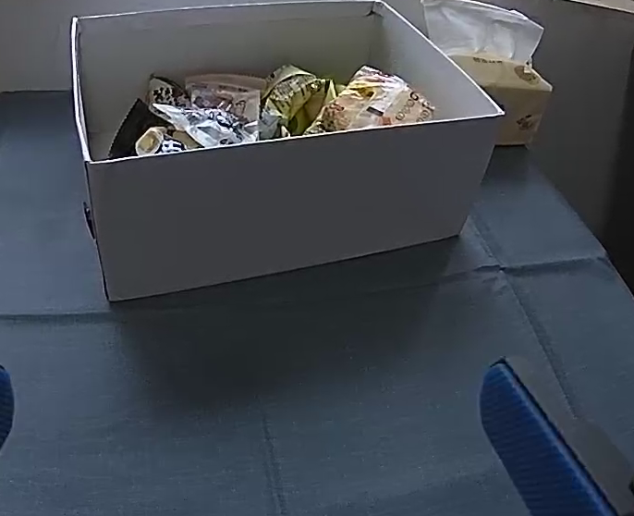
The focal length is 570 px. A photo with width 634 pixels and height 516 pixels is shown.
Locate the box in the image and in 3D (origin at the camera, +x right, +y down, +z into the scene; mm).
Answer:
(290, 205), at (-17, -34, 366)

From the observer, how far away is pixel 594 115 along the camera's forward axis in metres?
0.759

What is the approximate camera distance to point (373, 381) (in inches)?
14.33

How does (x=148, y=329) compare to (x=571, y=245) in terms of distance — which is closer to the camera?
(x=148, y=329)

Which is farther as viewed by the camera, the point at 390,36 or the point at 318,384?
the point at 390,36

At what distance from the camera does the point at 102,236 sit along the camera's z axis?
0.326 m

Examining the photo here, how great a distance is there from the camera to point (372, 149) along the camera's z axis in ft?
1.171

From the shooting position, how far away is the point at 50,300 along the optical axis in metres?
0.363

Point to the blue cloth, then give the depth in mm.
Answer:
(262, 464), 313 mm

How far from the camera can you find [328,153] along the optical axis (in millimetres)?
345

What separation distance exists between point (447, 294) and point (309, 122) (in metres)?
0.184

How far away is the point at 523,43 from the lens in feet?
1.706

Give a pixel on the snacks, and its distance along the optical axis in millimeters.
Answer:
[272,113], 459 millimeters

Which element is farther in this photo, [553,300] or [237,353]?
[553,300]

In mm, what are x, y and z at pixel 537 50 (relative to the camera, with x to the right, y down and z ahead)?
(289, -256, 654)

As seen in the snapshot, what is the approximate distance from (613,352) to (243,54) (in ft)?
1.344

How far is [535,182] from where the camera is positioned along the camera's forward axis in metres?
0.541

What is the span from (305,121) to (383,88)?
0.253ft

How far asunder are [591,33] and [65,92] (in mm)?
660

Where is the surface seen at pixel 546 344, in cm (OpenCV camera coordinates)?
(17.4, 6.8, 40.2)
